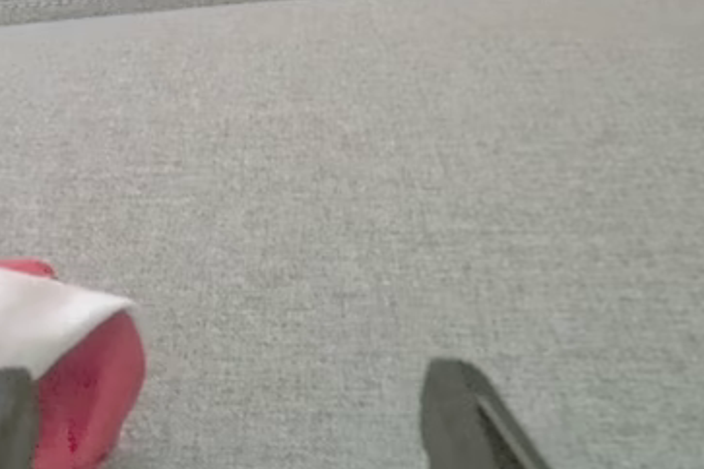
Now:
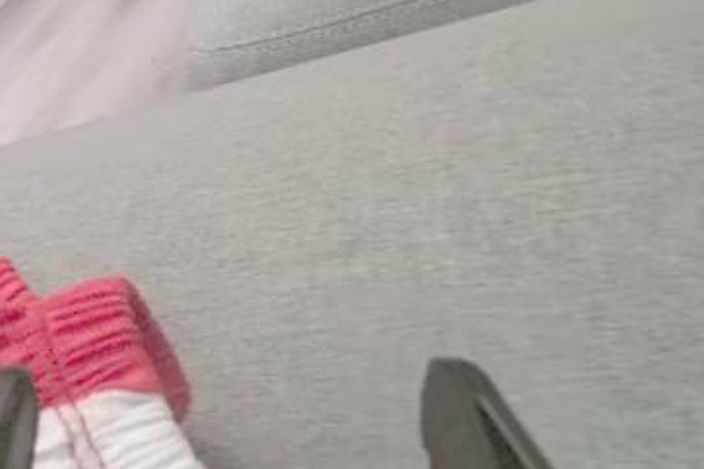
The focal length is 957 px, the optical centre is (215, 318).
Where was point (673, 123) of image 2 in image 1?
[260, 132]
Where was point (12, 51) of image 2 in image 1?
out of view
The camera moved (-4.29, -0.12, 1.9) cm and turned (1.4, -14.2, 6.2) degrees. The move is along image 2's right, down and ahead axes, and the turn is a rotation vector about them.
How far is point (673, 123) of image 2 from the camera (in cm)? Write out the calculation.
In image 1: (260, 132)
Lens distortion: small
Corrected for the turn = (260, 132) rotated by (-1.4, 14.2, -6.2) degrees = (484, 132)
Shift in x = 484 - 673 = -189 px
Pixels from centre = 484 - 215 = 269 px
Depth = (focal length · move right - pixels from centre · move ahead) / shift = (957 · (-4.29) - 269 · 1.9) / (-189) = (-4105.53 - 511.1) / (-189) = -4616.63 / (-189) = 24.4 cm
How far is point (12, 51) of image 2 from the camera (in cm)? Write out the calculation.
In image 1: out of view, so can't triangulate
Depth by eye ≈ 196.6 cm
